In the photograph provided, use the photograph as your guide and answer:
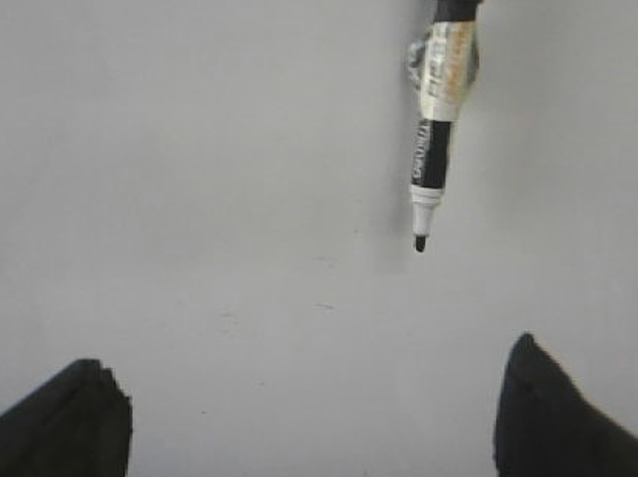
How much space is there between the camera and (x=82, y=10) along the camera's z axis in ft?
1.04

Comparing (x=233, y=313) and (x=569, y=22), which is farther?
(x=233, y=313)

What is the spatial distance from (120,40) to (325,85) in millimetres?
89

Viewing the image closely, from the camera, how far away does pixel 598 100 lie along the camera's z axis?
1.083ft

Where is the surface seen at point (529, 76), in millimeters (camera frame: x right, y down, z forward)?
(90, -70, 327)

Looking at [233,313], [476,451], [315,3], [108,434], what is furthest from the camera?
[476,451]

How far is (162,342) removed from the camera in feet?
1.21

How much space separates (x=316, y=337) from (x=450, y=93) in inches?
5.36

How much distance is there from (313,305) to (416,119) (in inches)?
3.96

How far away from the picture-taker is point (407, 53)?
324mm

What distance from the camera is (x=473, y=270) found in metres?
0.35

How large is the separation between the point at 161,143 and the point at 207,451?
16.3 cm

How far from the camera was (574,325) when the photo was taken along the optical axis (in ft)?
1.20

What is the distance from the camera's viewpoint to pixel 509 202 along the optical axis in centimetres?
34.5

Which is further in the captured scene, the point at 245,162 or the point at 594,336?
the point at 594,336

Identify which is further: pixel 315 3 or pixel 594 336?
pixel 594 336

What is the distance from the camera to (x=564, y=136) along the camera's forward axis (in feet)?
1.10

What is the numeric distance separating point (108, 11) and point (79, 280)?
0.409 feet

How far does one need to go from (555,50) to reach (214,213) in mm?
165

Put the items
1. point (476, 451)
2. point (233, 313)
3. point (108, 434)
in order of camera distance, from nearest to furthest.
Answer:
point (108, 434)
point (233, 313)
point (476, 451)

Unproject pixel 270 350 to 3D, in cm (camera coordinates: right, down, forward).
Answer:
(-2.4, 5.5, 37.0)

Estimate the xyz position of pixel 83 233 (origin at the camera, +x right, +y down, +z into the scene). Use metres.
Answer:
(-0.109, -0.002, 0.350)

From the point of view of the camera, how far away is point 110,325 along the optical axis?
1.201ft
